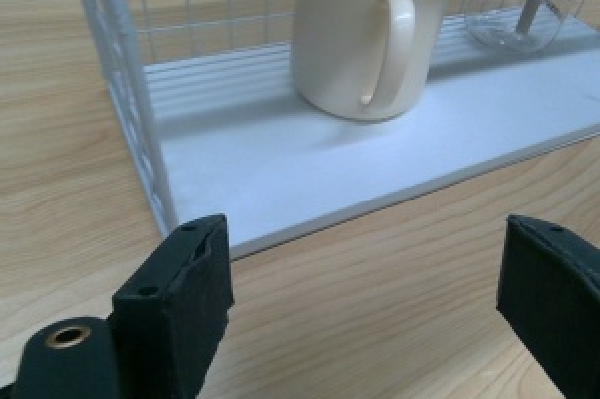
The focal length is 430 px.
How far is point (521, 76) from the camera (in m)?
0.313
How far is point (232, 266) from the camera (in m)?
0.204
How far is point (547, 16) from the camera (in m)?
0.338
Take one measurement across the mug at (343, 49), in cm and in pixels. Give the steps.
Real size: about 7.7 cm
Opposite edges: (292, 49), (431, 49)
Apparent size = 431 - 292 = 139 px
